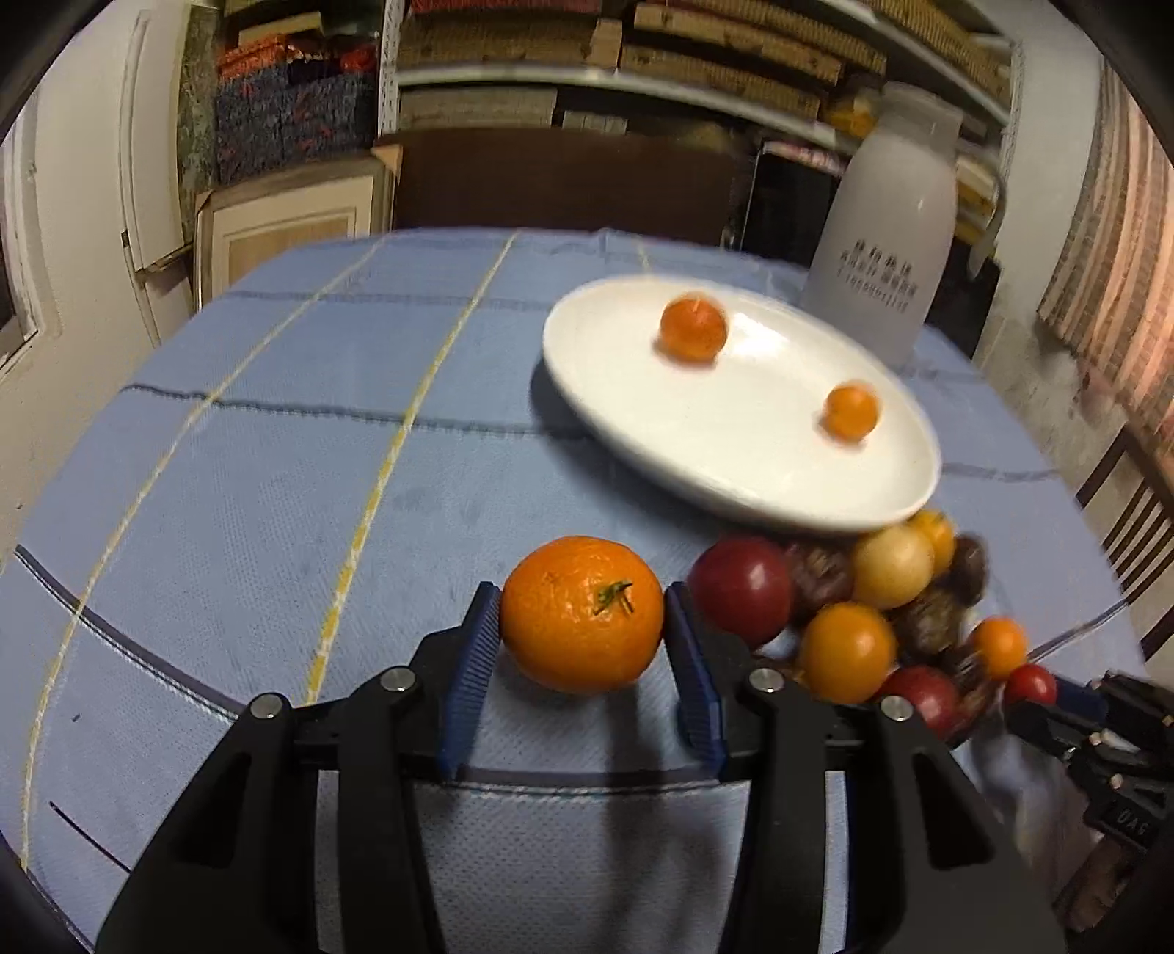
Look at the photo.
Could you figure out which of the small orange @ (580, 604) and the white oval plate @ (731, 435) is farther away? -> white oval plate
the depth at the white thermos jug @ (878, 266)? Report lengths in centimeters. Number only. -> 31.7
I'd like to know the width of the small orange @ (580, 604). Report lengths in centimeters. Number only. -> 4.2
